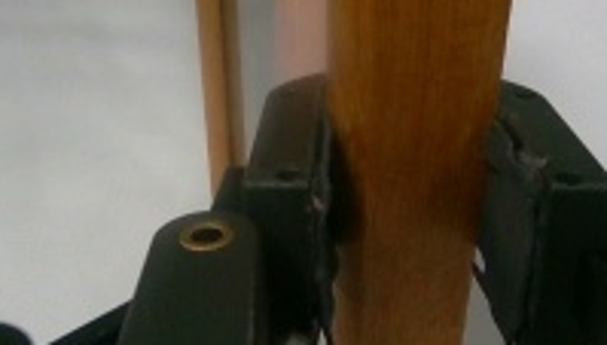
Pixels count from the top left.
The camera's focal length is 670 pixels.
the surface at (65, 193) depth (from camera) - 25 centimetres.
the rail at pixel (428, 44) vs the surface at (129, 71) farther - The surface at (129, 71).
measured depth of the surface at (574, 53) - 28 centimetres.
